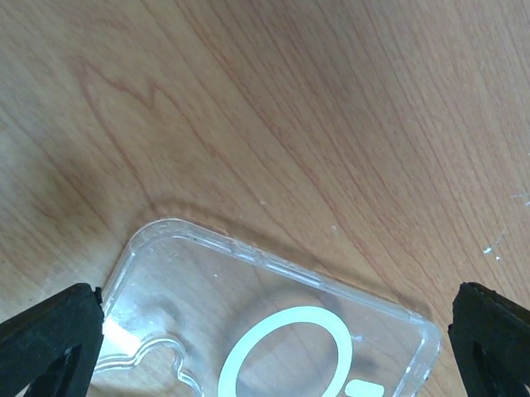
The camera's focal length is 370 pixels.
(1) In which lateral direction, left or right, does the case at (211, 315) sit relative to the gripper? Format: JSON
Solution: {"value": "left"}
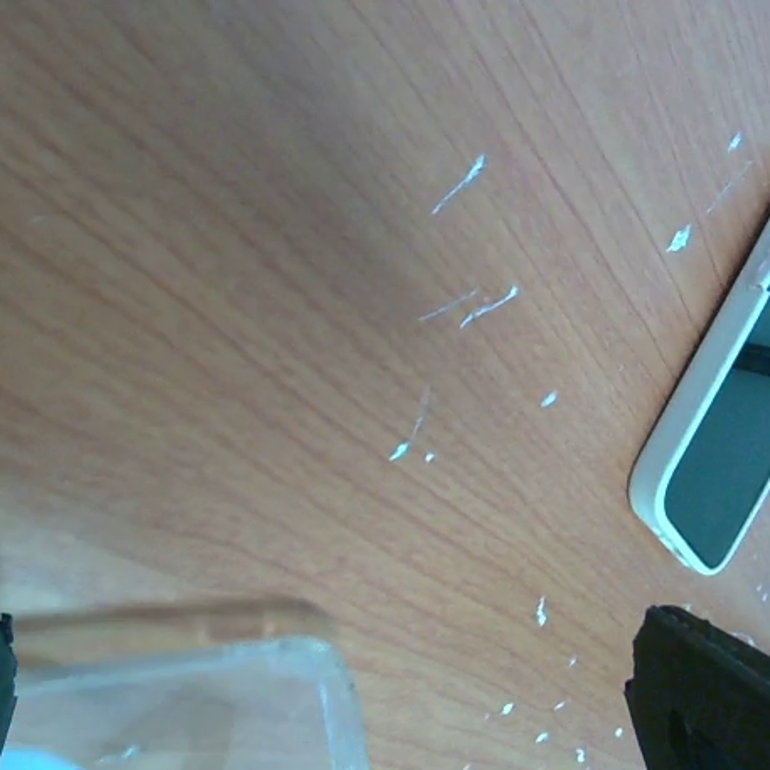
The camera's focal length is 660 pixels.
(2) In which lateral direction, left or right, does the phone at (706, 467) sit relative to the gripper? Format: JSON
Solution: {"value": "right"}
